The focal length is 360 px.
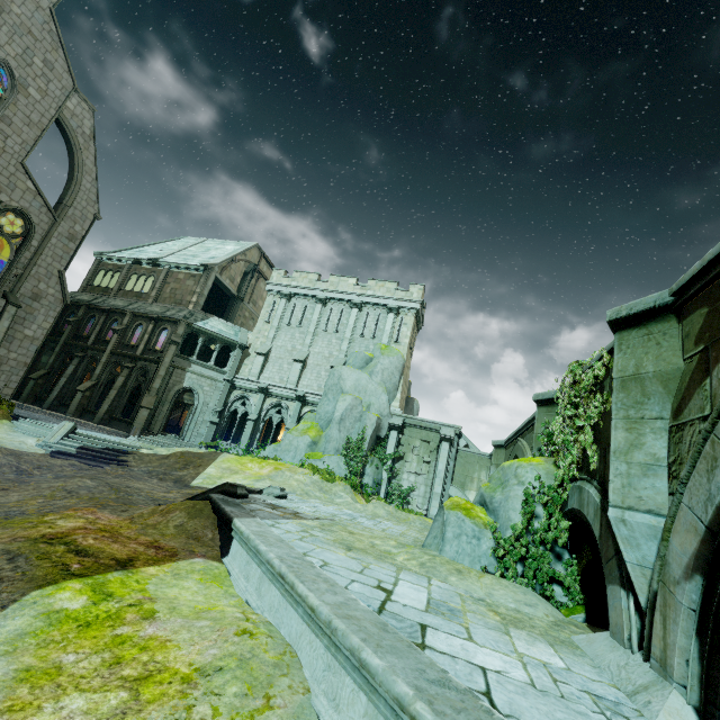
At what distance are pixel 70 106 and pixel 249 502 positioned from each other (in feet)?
93.6

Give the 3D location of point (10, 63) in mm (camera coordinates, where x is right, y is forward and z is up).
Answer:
(-19528, 20125, 16572)

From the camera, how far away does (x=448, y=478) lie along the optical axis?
23328mm

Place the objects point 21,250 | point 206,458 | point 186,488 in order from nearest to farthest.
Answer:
point 186,488 → point 206,458 → point 21,250

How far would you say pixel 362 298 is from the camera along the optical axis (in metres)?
29.9

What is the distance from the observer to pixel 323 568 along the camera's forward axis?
5613mm

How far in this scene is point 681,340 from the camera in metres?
4.84

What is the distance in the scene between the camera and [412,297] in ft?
95.3

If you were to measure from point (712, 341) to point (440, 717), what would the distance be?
15.7ft

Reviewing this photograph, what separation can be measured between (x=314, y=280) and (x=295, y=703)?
3011 cm

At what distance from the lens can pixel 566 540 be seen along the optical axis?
287 inches

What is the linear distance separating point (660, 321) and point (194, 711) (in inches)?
284

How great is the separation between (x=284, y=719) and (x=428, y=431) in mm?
22073

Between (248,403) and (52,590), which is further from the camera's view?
(248,403)

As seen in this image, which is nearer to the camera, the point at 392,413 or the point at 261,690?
the point at 261,690

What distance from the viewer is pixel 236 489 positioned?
33.8 ft

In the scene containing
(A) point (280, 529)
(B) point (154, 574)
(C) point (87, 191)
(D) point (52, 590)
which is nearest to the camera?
(D) point (52, 590)

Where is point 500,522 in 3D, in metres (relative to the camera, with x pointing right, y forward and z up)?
(3.26, 8.39, -3.79)

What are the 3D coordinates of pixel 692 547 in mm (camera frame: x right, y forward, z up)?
(3472, 3760, -1956)

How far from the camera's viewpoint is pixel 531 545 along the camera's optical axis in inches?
304

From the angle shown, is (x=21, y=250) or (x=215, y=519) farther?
(x=21, y=250)

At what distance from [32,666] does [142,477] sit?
1387cm

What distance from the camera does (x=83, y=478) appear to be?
12305mm
